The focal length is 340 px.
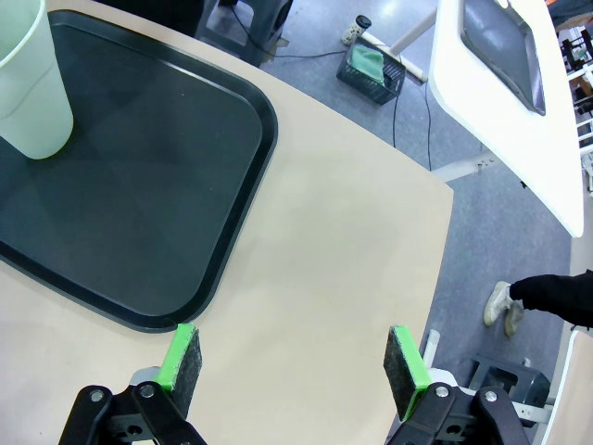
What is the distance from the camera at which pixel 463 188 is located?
5.494 ft

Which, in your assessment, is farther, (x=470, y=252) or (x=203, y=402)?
(x=470, y=252)

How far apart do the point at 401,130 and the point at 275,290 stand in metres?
1.46

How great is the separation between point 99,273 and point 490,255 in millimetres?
1923

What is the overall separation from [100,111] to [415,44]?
1.98 meters

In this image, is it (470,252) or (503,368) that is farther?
(470,252)

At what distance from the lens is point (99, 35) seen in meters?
0.28

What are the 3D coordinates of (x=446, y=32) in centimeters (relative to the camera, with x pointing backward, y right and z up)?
(-51.0, 28.1, 37.4)

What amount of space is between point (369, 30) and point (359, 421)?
6.036 ft

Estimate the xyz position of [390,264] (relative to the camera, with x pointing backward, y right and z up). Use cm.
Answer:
(-37.9, 10.9, -4.0)

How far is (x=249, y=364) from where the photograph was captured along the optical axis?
304 millimetres

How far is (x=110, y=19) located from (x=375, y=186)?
378mm

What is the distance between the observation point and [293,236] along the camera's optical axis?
338 mm

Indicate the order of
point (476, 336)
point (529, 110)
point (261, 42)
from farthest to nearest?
point (476, 336)
point (261, 42)
point (529, 110)

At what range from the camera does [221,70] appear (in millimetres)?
319

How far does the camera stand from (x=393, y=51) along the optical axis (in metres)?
1.51

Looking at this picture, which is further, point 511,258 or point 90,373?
point 511,258

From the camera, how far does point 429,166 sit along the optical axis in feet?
5.24

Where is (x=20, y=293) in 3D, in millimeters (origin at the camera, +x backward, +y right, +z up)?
(-230, -259, -59)

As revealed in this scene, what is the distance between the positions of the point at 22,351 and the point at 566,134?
1163 millimetres

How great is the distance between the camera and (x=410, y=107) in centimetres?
160.6

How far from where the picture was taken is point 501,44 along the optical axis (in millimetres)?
569

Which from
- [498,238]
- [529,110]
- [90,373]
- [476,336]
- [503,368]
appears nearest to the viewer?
[90,373]
